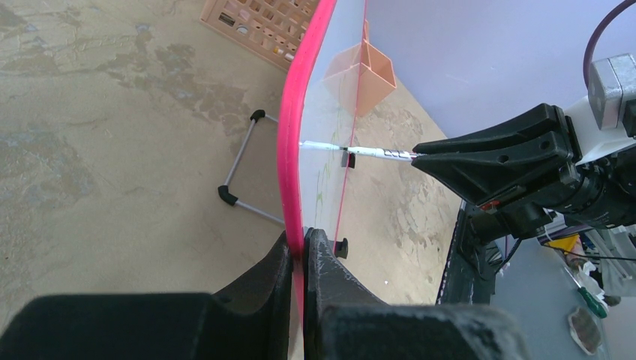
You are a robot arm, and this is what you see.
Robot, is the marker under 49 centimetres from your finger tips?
yes
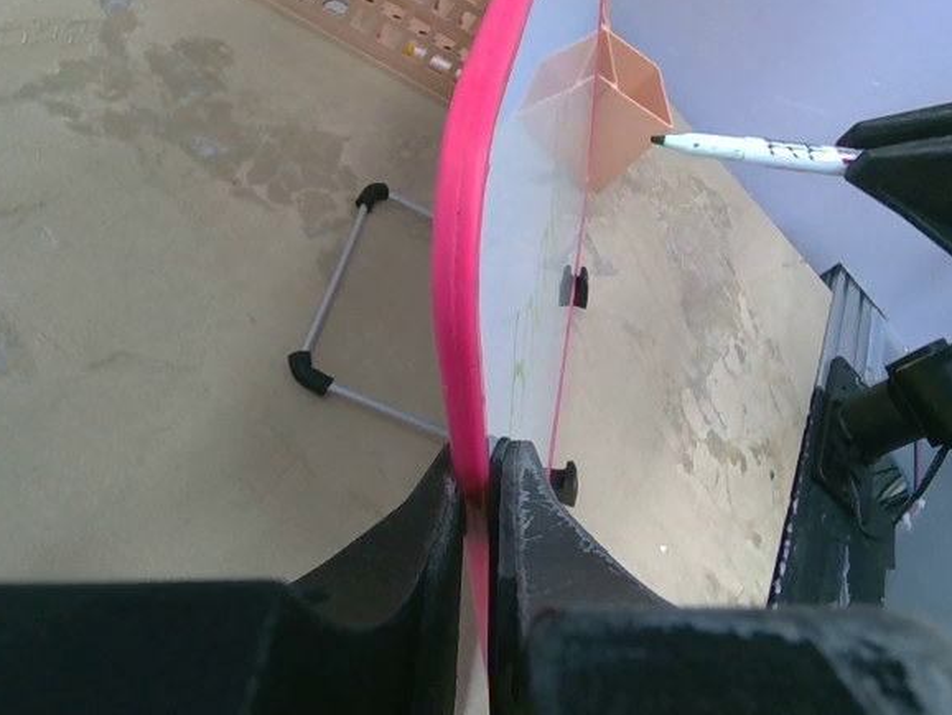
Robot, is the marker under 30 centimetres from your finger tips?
yes
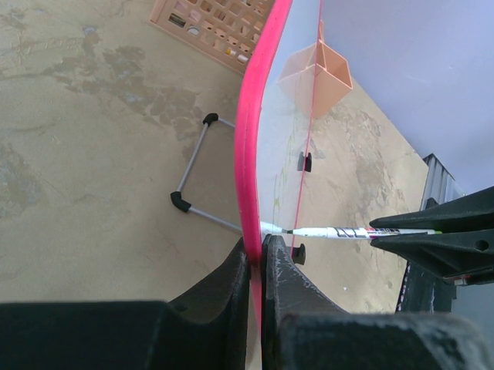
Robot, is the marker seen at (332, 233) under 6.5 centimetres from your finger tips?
no
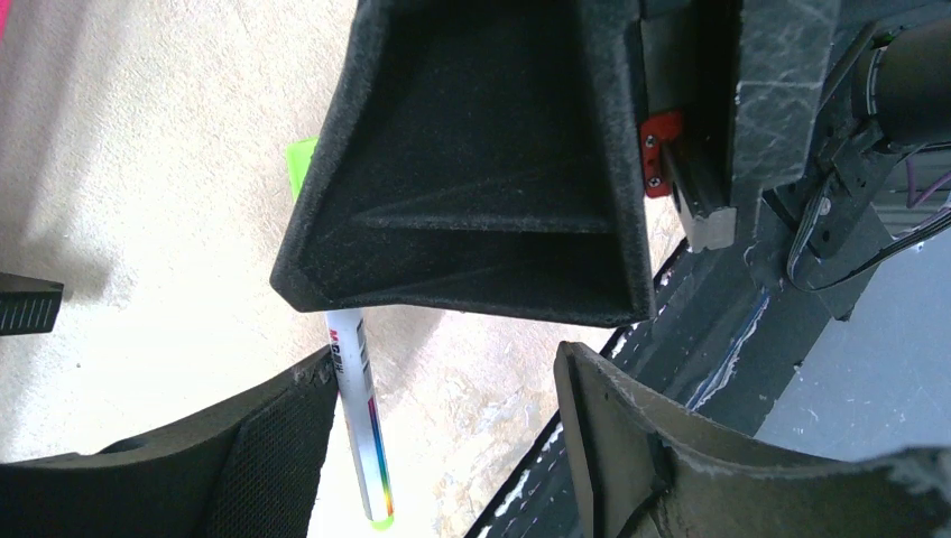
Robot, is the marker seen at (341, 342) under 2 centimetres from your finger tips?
no
